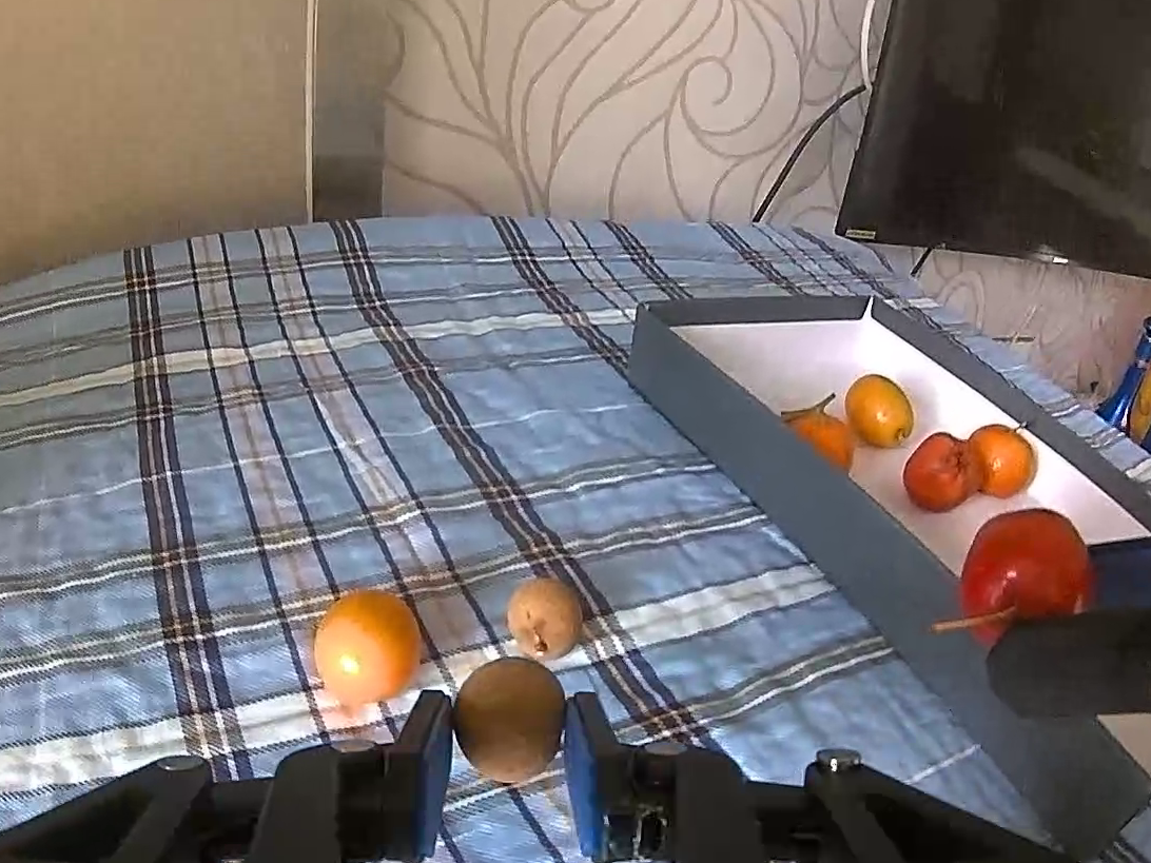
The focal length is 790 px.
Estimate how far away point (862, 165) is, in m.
0.640
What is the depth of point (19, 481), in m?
0.282
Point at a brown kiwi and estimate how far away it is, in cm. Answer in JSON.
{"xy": [508, 710], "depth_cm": 14.3}
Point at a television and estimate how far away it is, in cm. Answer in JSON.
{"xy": [1052, 77], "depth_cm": 62.9}
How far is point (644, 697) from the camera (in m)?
0.234
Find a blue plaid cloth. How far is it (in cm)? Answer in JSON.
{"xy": [144, 457], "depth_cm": 30.0}
